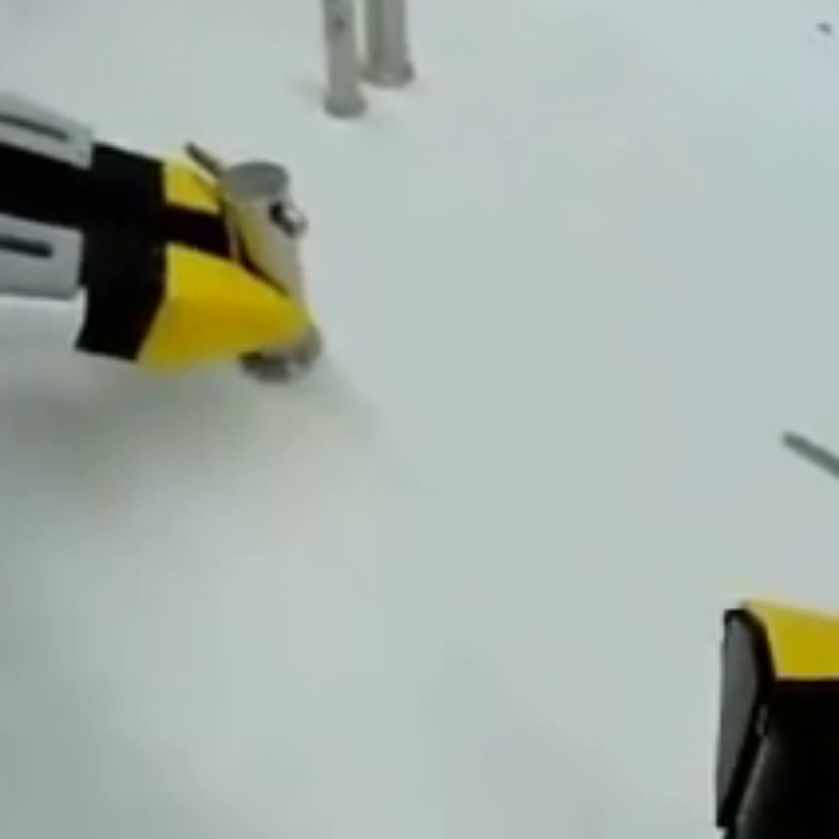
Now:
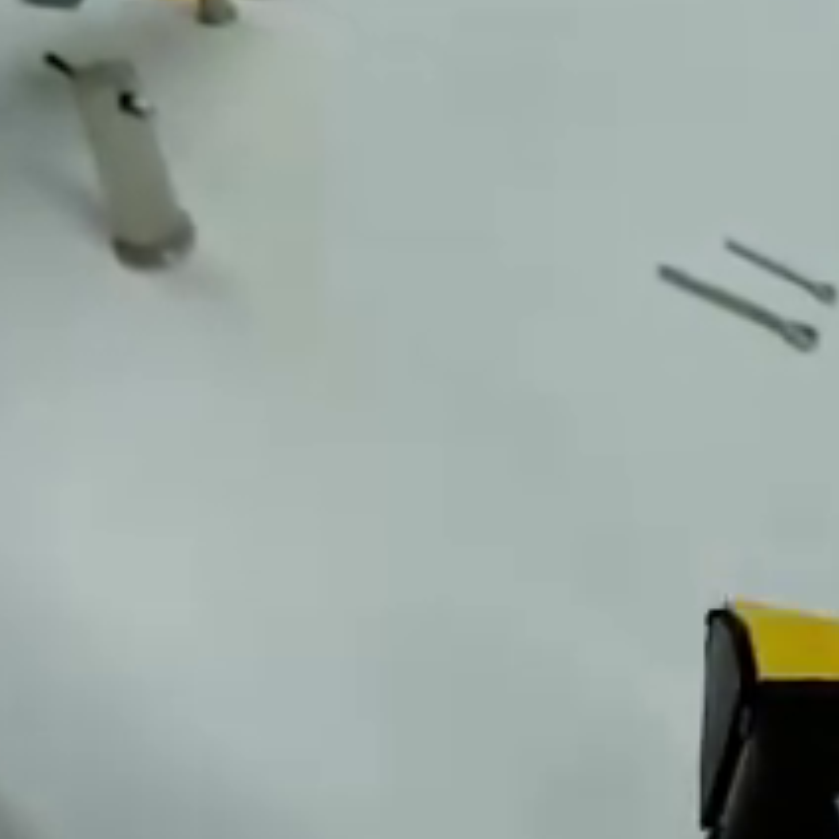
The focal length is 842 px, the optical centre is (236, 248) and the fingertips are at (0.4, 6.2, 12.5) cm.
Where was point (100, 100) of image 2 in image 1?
[249, 206]
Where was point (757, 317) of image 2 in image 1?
out of view
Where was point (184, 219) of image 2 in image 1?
[312, 333]
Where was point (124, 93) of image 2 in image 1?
[275, 202]
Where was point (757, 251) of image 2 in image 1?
out of view
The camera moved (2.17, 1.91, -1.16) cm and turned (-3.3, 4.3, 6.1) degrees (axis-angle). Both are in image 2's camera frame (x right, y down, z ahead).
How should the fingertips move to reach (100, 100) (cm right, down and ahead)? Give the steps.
In image 1: (249, 206)
Lens distortion: small
Corrected for the turn = (249, 206) rotated by (3.3, -4.3, -6.1) degrees = (179, 159)
Parallax in x = 179 - 100 = 79 px
Pixels from centre = 179 - 236 = -57 px
Depth = (focal length × move right - pixels from centre × move ahead) / parallax = (842 × 2.17 - (-57) × (-1.16)) / 79 = (1827.14 - 66.12) / 79 = 1761.02 / 79 = 22.3 cm
Right of the camera = (x - centre x) × depth / focal length = (100 - 236) × 22.3 / 842 = -3.6 cm
Down from the camera = (y - centre y) × depth / focal length = (100 - 248) × 22.3 / 842 = -3.9 cm
From the fingertips = (right, down, depth) - fingertips = (-3.6, -3.9, 22.3) - (0.4, 6.2, 12.5) = (-4.0, -10.1, 9.8) cm
Would the fingertips close on that exact spot? no
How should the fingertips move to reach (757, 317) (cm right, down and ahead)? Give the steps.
In image 1: out of view, so can't triangulate
Depth by eye ≈ 20.6 cm
Right of the camera ≈ 14.8 cm
Down from the camera ≈ 1.9 cm
From the fingertips = (right, down, depth) - fingertips = (14.8, 1.9, 20.6) - (0.4, 6.2, 12.5) = (14.4, -4.3, 8.1) cm
Would the fingertips close on that exact spot? no
